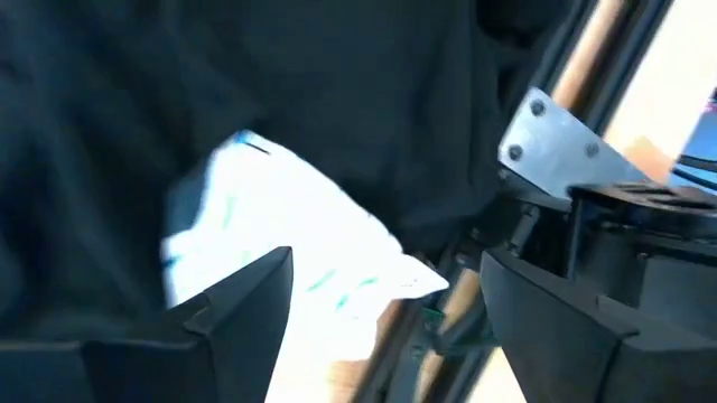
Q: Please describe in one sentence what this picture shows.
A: A close-up view past two dark gripper fingers shows dark fabric, a bright white piece of material with bluish-green marks, and part of some mechanical equipment on the right, above a light tan surface.
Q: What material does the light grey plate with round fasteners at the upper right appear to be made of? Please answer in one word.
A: Metal
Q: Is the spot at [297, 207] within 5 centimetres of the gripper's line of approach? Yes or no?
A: yes
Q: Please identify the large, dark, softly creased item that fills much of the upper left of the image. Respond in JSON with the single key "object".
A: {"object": "dark fabric"}
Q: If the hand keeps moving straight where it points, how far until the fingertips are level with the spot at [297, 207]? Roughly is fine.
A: 5 centimetres
